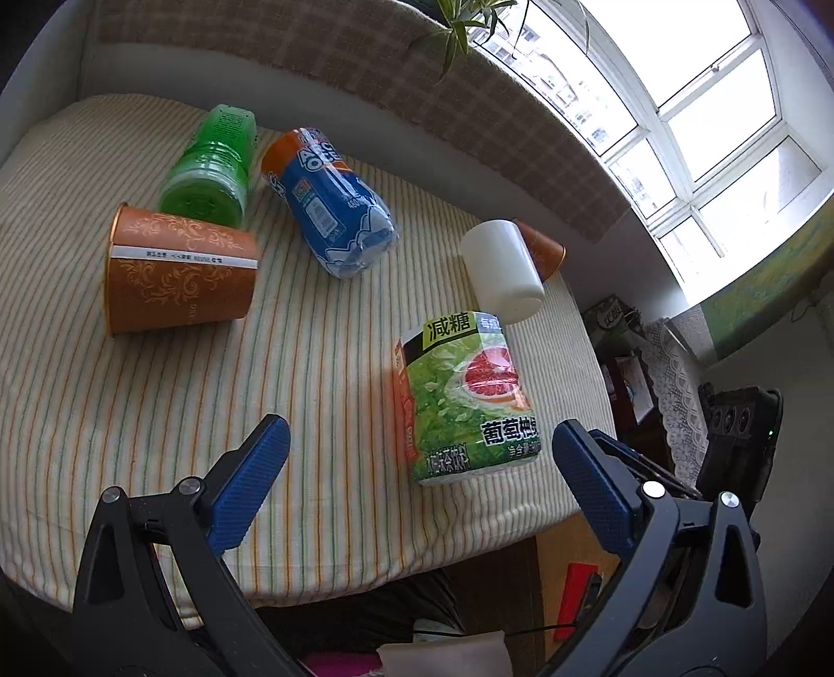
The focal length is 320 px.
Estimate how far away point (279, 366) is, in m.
0.189
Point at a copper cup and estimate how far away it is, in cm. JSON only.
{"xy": [172, 271], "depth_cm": 11.7}
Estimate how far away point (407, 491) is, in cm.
19.9
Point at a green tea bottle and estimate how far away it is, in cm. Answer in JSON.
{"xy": [207, 186], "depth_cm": 14.8}
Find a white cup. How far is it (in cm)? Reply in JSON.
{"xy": [505, 280], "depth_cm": 30.0}
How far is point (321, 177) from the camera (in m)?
0.207
